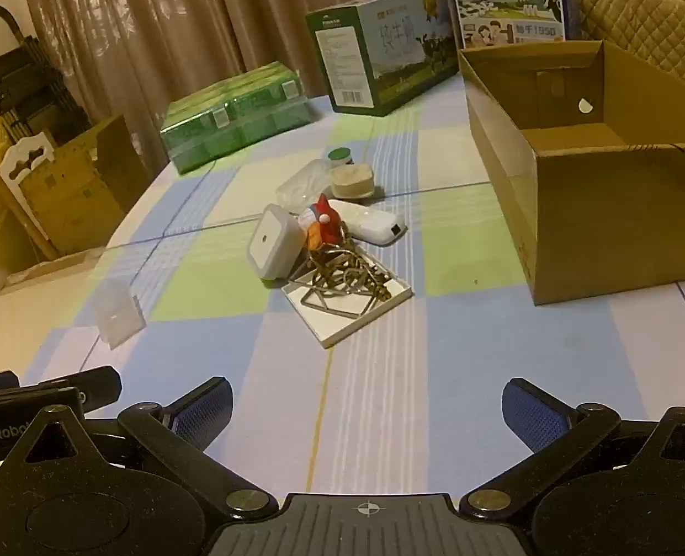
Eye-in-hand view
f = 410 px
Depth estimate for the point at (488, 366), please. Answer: 10.8 inches.
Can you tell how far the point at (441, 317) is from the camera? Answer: 12.6 inches.
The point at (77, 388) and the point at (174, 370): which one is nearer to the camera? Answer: The point at (77, 388).
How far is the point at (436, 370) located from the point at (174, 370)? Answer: 9.2 inches.
